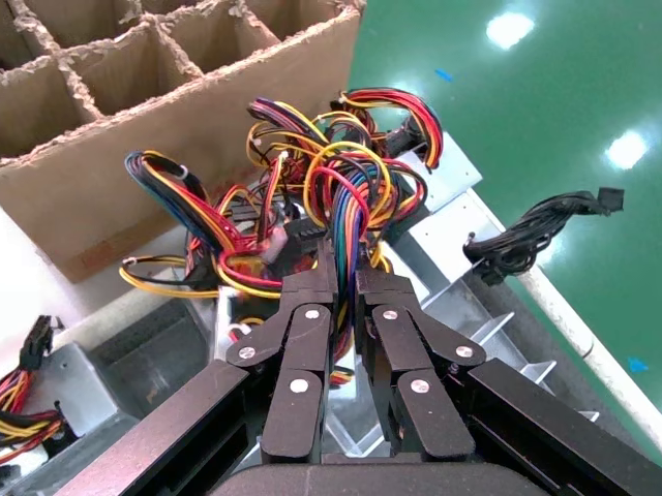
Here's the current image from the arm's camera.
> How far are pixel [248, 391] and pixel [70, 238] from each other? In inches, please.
About 16.0 in, straight-line.
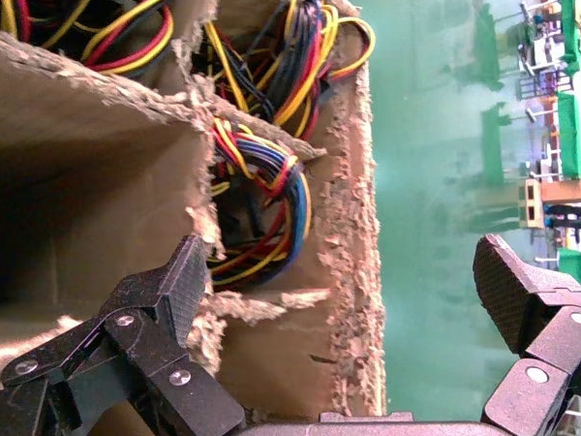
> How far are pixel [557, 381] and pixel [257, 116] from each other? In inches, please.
About 6.7 in, straight-line.
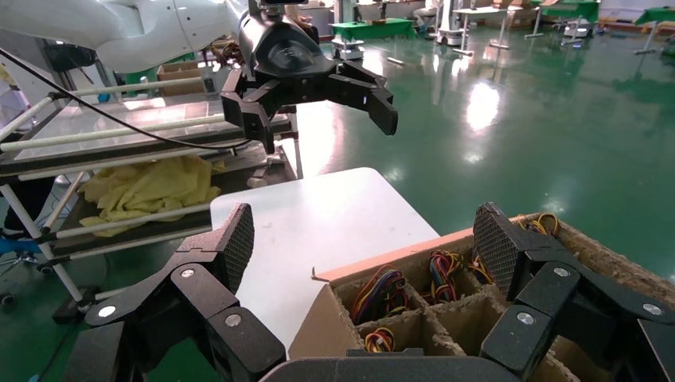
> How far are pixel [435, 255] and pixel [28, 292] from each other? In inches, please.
About 88.3 in, straight-line.
